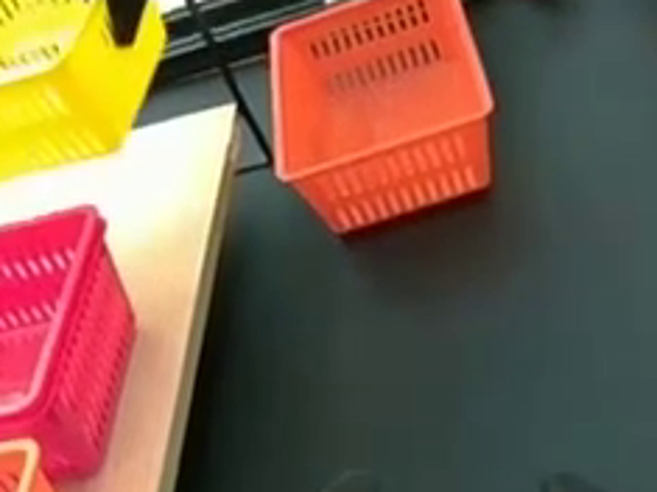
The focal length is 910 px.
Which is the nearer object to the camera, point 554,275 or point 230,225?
point 554,275

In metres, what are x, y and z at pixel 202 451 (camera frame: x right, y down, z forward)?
(-0.060, 0.098, 0.429)

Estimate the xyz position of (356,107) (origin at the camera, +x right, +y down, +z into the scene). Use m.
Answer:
(0.018, -0.085, 0.578)

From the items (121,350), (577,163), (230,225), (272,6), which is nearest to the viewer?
(121,350)

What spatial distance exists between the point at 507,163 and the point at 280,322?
151mm

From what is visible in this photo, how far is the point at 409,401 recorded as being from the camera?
0.41 metres

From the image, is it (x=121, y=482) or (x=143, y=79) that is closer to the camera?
(x=121, y=482)

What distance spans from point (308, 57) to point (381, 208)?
0.14 m

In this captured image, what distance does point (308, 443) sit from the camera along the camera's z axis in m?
0.41

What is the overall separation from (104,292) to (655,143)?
0.28m

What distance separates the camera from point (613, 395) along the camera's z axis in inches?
14.64

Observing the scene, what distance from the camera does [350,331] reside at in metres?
0.45

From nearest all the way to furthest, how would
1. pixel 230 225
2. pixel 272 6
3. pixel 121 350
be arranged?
pixel 121 350
pixel 230 225
pixel 272 6

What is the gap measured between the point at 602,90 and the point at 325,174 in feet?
0.56

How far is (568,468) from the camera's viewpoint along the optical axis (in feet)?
1.17

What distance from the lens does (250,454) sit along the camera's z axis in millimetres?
417

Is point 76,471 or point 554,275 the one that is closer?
point 76,471

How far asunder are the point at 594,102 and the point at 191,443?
0.29m

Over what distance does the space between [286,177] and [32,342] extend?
14.9cm

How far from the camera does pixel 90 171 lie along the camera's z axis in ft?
1.84

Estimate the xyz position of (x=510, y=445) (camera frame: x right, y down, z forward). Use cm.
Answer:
(7.7, 8.4, 37.3)

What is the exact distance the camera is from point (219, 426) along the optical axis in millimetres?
437

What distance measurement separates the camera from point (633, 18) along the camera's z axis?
549mm
